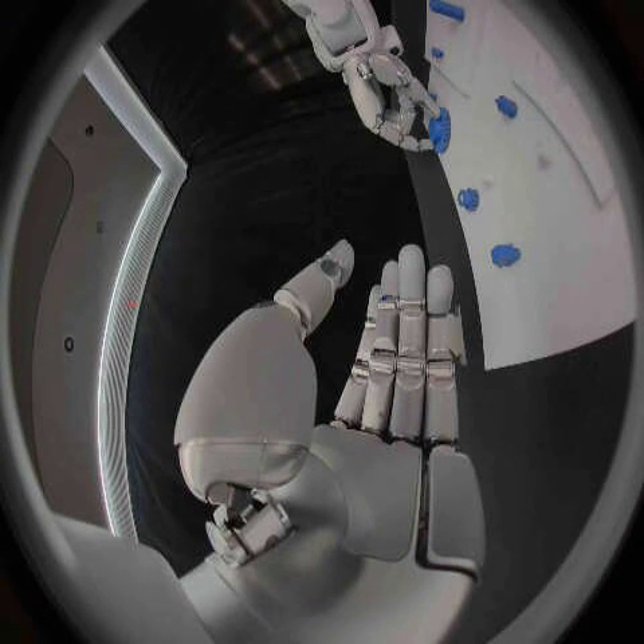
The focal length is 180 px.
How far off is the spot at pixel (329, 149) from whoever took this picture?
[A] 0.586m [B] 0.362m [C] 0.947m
[C]
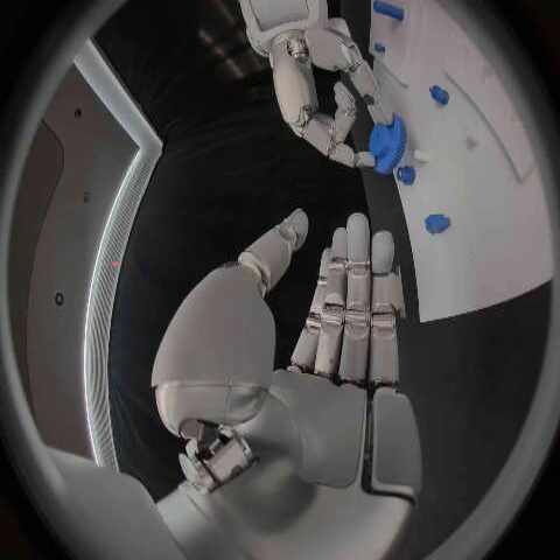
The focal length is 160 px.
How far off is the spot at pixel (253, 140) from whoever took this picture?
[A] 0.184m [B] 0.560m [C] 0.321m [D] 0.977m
[D]
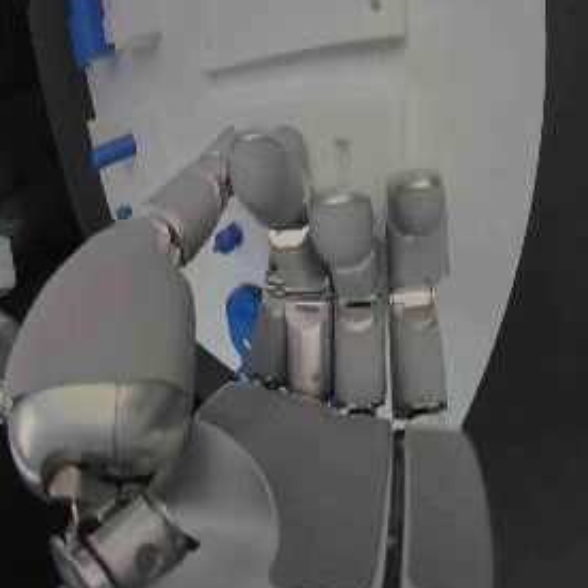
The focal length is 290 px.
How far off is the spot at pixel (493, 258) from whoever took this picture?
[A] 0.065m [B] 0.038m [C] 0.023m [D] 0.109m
[D]
